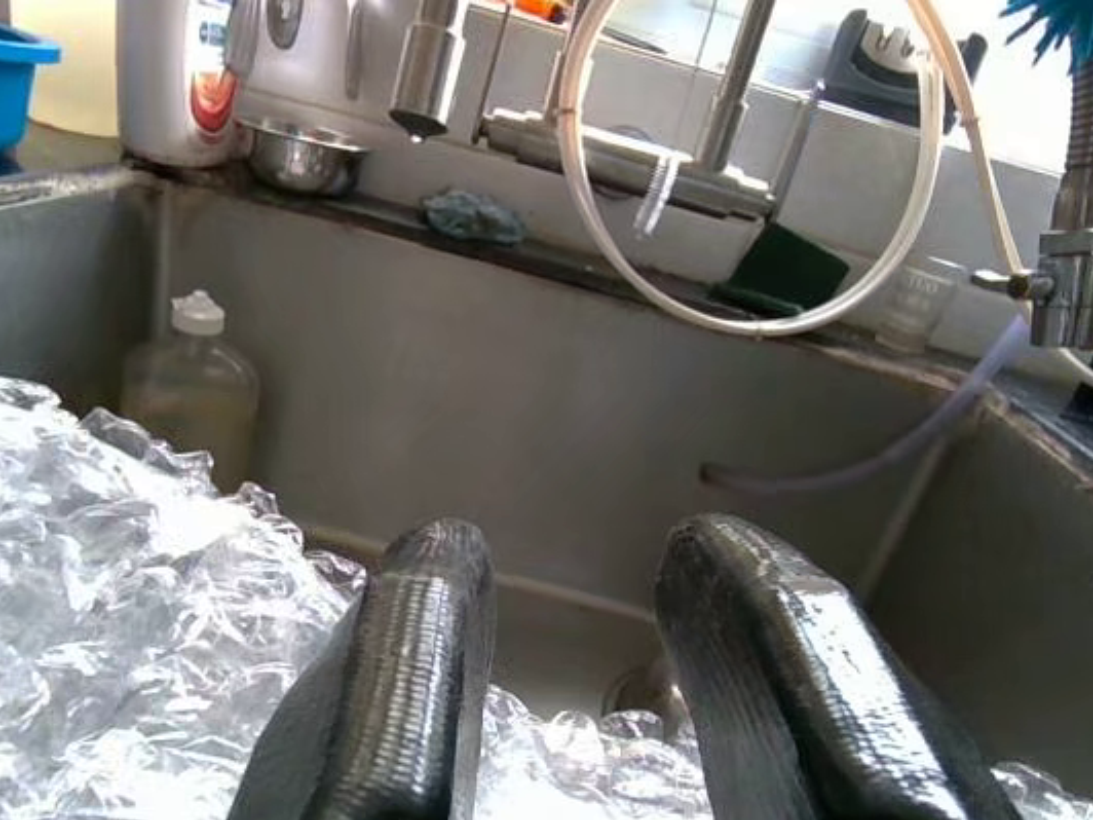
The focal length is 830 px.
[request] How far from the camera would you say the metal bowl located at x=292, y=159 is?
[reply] It's 50.5 cm away.
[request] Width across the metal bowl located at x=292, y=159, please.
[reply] 4.0 cm or so.
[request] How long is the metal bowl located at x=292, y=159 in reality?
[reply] Estimated 6.5 cm.
